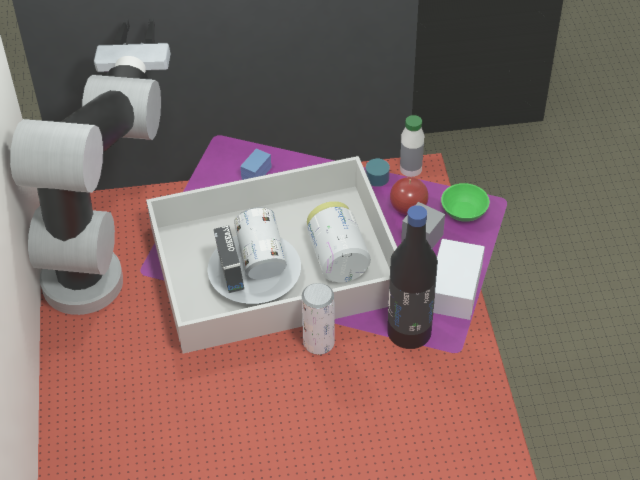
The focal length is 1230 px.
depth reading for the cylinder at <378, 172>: 8ft
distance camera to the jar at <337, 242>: 7ft
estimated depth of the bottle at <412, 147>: 8ft
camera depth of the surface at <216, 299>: 7ft
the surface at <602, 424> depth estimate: 10ft
